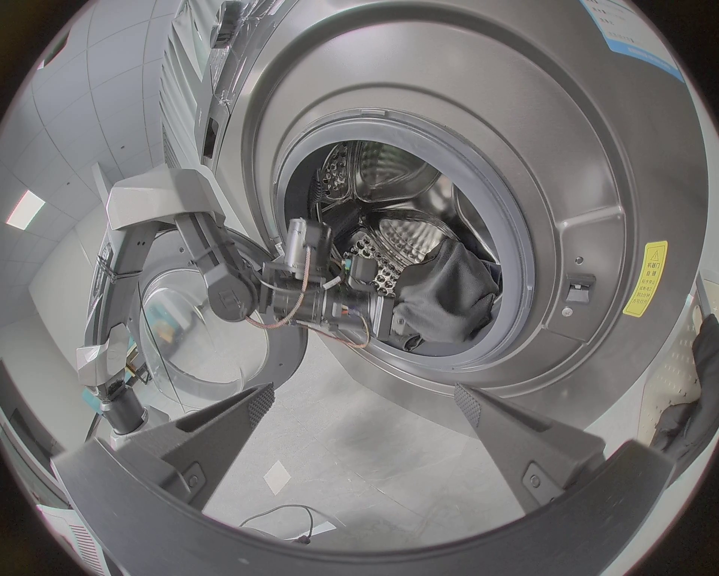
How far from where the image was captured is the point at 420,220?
0.454 metres

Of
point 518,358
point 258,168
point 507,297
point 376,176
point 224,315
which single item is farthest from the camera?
point 376,176

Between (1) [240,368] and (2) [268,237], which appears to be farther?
(1) [240,368]

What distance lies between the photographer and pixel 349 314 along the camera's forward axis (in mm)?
223

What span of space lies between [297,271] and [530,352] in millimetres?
250

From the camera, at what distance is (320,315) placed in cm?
21.7

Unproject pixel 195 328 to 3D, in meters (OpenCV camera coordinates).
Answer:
(-0.344, 0.086, 0.325)

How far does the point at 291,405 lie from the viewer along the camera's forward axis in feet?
2.179

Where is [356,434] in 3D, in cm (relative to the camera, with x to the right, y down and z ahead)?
(-1.3, 43.8, 49.3)

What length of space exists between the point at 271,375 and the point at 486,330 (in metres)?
0.445

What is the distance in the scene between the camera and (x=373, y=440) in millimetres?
461

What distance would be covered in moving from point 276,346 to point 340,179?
434mm

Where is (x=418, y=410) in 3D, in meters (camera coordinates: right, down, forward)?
(0.148, 0.316, 0.438)

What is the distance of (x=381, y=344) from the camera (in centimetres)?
32.8

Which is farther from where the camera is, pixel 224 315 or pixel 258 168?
pixel 258 168

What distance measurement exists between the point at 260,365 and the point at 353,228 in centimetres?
43.2

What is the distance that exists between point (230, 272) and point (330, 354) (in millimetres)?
710

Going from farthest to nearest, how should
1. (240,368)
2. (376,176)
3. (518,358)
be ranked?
(376,176), (240,368), (518,358)

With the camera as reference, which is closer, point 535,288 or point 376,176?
point 535,288

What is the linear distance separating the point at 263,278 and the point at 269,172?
14.0cm

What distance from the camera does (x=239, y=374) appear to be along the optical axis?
40.2 centimetres

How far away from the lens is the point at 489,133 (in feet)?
0.252

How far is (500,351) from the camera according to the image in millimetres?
163
